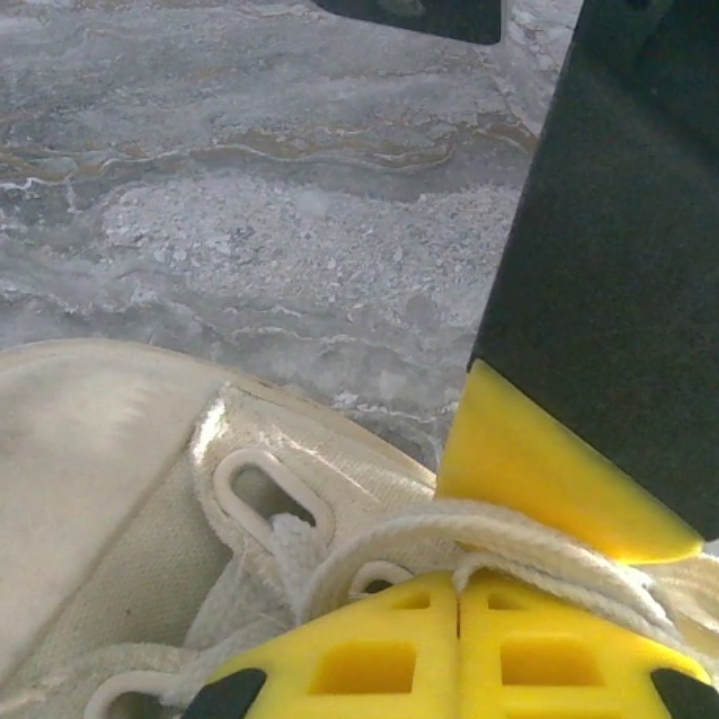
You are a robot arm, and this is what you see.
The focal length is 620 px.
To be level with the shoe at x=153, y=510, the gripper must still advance 0.5 inches.
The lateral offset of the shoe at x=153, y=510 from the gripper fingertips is 2.0 inches to the left.
